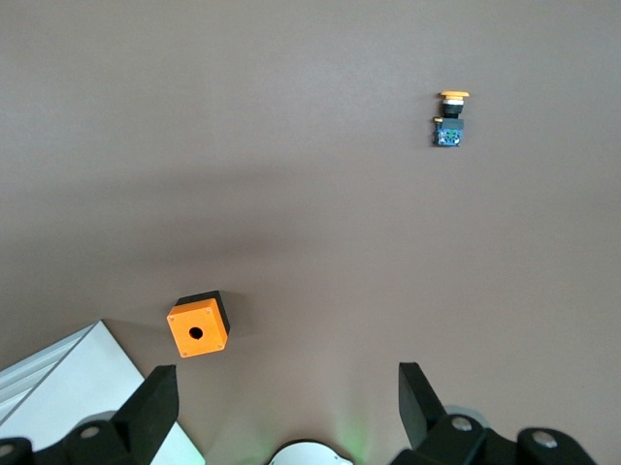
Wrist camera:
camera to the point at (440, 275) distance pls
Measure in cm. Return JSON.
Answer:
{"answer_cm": 64.1}
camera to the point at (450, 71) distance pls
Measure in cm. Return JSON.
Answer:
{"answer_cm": 54.7}
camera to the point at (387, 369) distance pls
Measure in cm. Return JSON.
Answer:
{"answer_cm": 69.1}
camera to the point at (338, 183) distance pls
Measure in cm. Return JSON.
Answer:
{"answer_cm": 58.9}
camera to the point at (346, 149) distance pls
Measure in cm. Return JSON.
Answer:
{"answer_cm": 57.5}
